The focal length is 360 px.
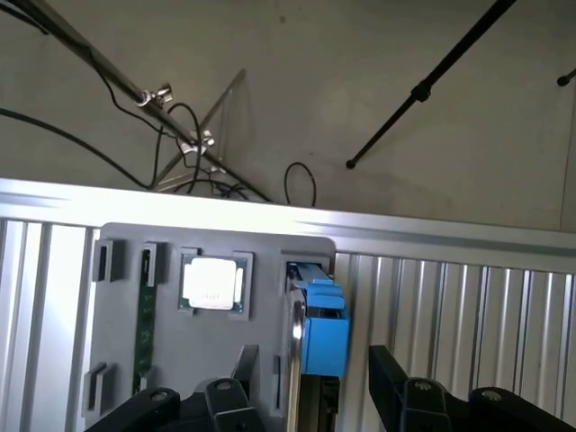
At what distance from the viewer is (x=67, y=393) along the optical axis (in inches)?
12.30

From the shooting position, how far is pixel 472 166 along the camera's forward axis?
116.5cm

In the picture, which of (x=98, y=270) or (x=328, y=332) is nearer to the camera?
(x=328, y=332)

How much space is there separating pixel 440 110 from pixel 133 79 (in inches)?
40.12

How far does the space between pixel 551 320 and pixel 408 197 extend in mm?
867

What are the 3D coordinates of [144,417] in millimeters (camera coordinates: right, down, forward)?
(-34, 46, 83)

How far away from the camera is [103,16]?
1158mm

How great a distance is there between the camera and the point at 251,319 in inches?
12.17

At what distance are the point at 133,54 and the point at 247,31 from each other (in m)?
0.382

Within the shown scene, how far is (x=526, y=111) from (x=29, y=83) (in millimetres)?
1654

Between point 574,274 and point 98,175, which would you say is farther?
point 98,175

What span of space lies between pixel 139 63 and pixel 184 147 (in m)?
0.582

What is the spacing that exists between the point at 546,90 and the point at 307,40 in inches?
32.38

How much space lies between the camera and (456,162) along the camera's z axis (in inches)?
45.85

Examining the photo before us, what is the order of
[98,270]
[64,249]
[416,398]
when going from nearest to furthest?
[416,398], [98,270], [64,249]

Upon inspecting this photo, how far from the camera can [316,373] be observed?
0.521 feet

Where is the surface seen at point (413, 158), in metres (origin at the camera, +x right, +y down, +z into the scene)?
(0.416, -0.202, 1.163)

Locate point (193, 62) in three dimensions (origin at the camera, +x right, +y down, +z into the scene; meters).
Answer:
(-0.307, -0.519, 1.158)

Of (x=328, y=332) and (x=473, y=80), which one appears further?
(x=473, y=80)

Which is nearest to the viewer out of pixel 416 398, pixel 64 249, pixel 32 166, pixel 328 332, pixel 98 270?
pixel 416 398

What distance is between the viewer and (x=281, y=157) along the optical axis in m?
1.155

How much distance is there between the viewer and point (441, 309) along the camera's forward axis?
12.63 inches

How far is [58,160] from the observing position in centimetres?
115.0
